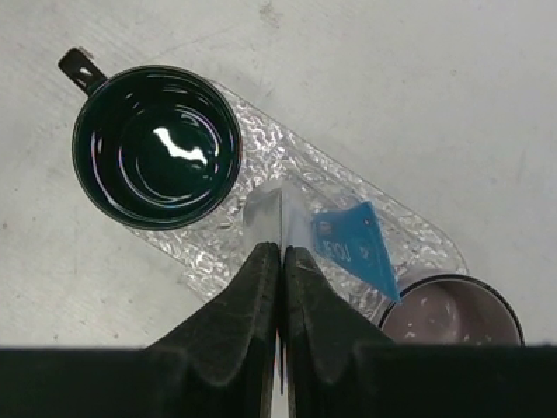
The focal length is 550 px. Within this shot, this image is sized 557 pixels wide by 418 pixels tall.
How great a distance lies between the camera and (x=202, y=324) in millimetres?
90

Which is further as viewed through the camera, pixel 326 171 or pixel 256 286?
pixel 326 171

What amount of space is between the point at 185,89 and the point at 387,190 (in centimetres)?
16.5

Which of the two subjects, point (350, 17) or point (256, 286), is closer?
point (256, 286)

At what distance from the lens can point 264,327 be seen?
0.092m

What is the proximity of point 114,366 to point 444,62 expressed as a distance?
0.406m

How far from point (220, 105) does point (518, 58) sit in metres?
0.244

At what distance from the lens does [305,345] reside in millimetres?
81

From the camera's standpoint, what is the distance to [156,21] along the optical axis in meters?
0.379

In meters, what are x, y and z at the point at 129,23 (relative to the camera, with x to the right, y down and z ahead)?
(-0.102, -0.128, 0.377)

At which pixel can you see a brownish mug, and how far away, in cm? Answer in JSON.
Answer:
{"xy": [451, 319], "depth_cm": 38.5}

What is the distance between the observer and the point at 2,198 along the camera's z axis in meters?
0.370

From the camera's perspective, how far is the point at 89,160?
11.85 inches

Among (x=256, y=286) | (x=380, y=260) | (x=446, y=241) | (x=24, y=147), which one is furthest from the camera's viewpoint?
(x=446, y=241)

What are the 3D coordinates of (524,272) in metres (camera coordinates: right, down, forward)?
(0.182, 0.047, 0.407)

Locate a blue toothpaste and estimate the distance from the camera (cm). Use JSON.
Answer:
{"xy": [352, 248], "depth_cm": 26.4}

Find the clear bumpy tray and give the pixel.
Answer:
(427, 237)

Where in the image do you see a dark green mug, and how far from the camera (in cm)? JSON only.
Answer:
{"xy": [156, 147], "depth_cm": 36.9}

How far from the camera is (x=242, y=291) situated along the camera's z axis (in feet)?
0.352

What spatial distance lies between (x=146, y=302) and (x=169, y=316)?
0.059 ft

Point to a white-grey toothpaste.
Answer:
(272, 212)

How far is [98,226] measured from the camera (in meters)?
0.377
